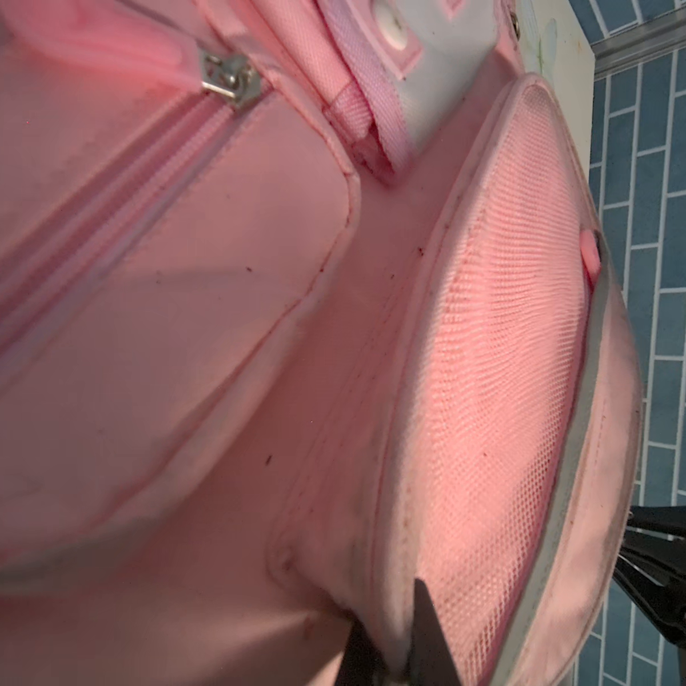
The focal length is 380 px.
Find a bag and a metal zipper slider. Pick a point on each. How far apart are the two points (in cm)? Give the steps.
Bag: pixel (99, 341), depth ~ 6.7 cm
Metal zipper slider: pixel (229, 75), depth ~ 8.2 cm
Difference in the image plane ~ 5.7 cm
Depth difference = 8.2 - 6.7 = 1.5 cm
Straight-line distance = sqrt(difference in the image plane**2 + depth difference**2) = sqrt(5.7**2 + 1.5**2) = 5.9 cm
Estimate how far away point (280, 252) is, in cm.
9.0
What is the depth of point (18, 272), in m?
0.063
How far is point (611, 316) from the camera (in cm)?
16.9
